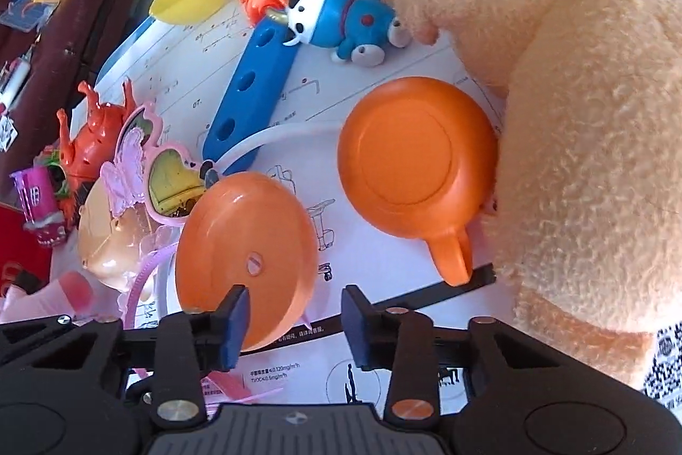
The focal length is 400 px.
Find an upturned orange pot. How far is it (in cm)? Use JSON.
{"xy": [413, 168], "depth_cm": 14.3}
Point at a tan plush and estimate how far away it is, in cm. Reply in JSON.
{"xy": [595, 118], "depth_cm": 7.7}
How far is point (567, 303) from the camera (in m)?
0.10
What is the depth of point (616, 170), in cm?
7.3
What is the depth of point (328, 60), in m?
0.26
